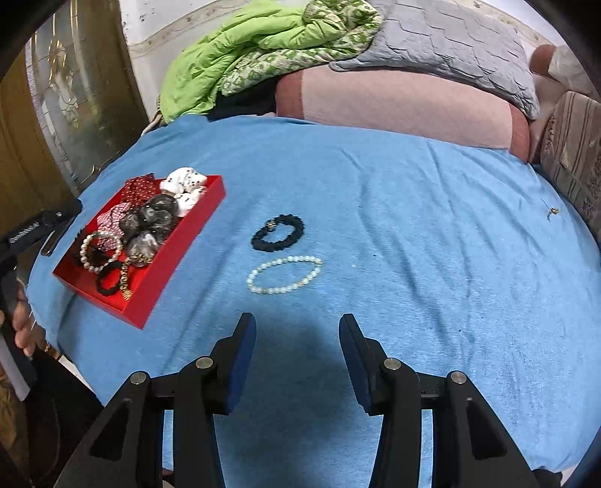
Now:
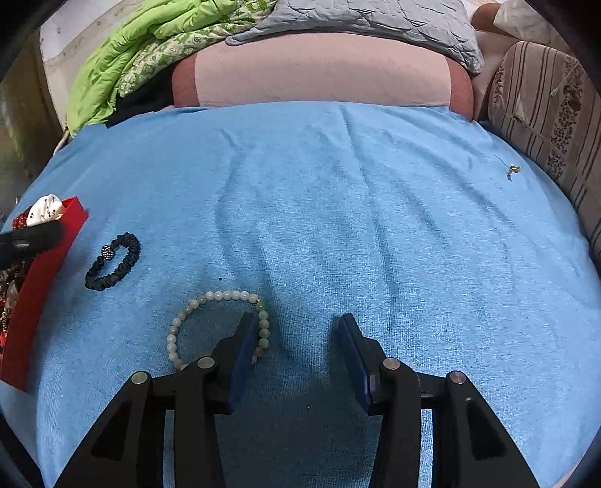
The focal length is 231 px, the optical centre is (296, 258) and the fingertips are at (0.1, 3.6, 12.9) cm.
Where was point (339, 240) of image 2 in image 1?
[439, 245]
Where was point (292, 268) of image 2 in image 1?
[417, 255]
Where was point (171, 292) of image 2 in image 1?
[340, 259]
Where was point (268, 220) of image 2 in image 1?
[397, 226]
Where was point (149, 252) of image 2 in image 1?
[312, 232]
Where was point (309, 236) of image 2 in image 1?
[423, 239]
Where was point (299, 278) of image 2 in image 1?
[421, 261]
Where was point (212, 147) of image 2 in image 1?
[338, 162]
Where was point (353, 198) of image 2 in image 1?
[445, 221]
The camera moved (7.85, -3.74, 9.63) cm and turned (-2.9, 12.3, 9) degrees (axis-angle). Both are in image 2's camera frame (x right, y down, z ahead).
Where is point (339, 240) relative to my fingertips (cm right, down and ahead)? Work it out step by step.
Match in image 1: (439, 245)
Lens distortion: too large to triangulate
Depth ≈ 16.3 cm
Right of the camera = (x - centre x) * depth / focal length = (339 - 296) * 16.3 / 231 = 3.0 cm
Down from the camera = (y - centre y) * depth / focal length = (240 - 258) * 16.3 / 231 = -1.3 cm
From the fingertips = (right, down, depth) - fingertips = (3.0, -1.3, 16.3) - (0.1, 3.6, 12.9) = (2.9, -4.9, 3.4) cm
Between the fingers? no
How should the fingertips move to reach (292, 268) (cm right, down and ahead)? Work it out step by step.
Match in image 1: (417, 255)
Lens distortion: too large to triangulate
Depth ≈ 15.0 cm
Right of the camera = (x - centre x) * depth / focal length = (292 - 296) * 15.0 / 231 = -0.3 cm
Down from the camera = (y - centre y) * depth / focal length = (268 - 258) * 15.0 / 231 = 0.6 cm
From the fingertips = (right, down, depth) - fingertips = (-0.3, 0.6, 15.0) - (0.1, 3.6, 12.9) = (-0.4, -3.0, 2.1) cm
Between the fingers? no
